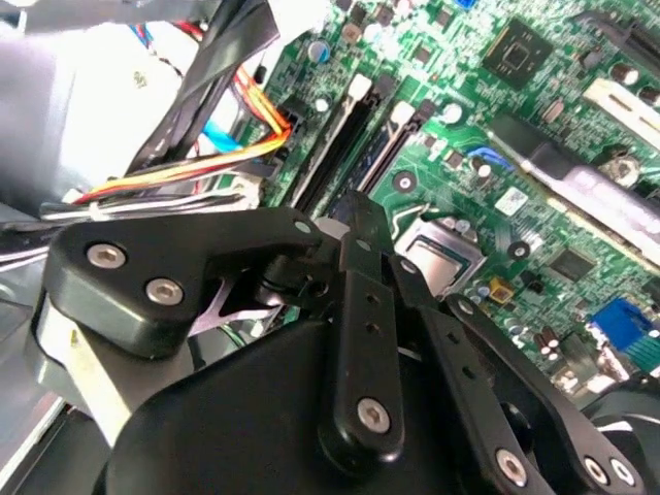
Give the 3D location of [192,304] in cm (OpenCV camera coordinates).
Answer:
(-2.5, 1.1, 7.5)

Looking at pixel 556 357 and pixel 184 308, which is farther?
pixel 556 357

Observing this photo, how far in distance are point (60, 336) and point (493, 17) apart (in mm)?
184

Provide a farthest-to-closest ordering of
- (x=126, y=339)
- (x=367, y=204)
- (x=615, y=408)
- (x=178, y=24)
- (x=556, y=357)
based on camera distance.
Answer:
1. (x=556, y=357)
2. (x=615, y=408)
3. (x=367, y=204)
4. (x=178, y=24)
5. (x=126, y=339)

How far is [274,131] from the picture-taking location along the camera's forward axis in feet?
0.540

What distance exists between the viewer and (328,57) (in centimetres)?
17.6

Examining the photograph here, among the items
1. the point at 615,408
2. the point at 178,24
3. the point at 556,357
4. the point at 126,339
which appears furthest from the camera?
the point at 556,357

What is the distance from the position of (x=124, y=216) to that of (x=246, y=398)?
0.403ft

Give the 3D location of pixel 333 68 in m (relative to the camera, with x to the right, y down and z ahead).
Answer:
(0.002, -0.077, 0.178)

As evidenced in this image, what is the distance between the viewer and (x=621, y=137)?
0.609ft

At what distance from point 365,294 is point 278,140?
0.091 metres

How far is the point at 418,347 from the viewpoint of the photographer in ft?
0.322

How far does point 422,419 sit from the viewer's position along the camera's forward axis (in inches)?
3.09

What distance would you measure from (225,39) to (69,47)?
13.1 cm

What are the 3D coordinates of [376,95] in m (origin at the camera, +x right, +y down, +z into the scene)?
(0.020, -0.061, 0.168)

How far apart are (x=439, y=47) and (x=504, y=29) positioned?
27 mm

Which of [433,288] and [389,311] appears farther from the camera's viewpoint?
[433,288]

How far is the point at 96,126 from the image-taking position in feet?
0.711

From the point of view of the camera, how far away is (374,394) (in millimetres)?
70

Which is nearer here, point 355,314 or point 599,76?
point 355,314

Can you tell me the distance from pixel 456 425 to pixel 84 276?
71 mm

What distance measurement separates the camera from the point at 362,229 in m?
0.146

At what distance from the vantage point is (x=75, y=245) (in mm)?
73
